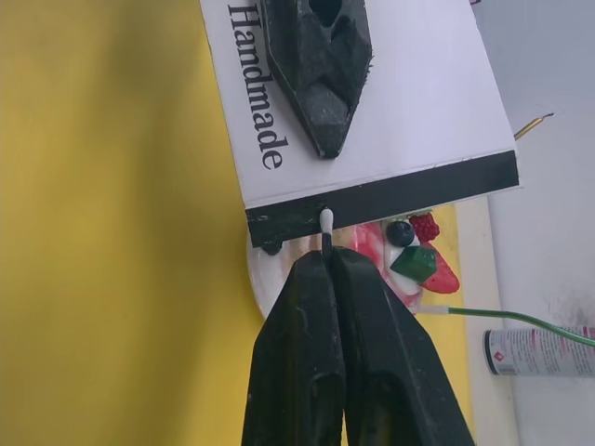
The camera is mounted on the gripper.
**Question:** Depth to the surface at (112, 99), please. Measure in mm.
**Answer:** 175 mm.

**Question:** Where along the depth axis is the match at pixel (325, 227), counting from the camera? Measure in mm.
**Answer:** 102 mm.

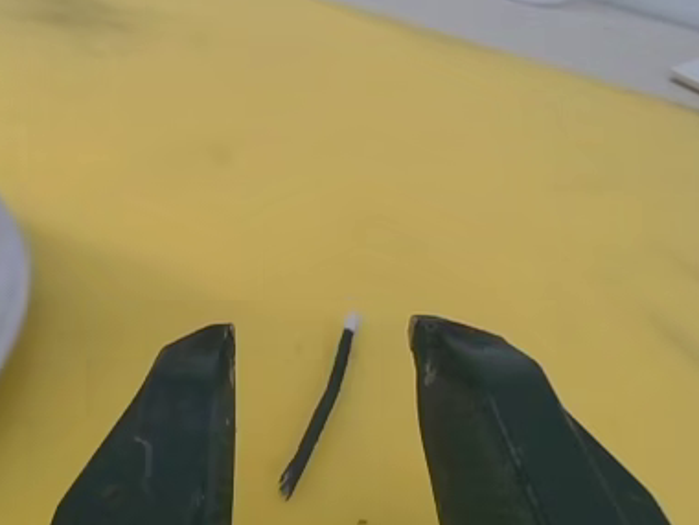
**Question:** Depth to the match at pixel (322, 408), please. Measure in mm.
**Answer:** 141 mm.

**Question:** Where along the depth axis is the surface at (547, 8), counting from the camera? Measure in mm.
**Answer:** 474 mm.

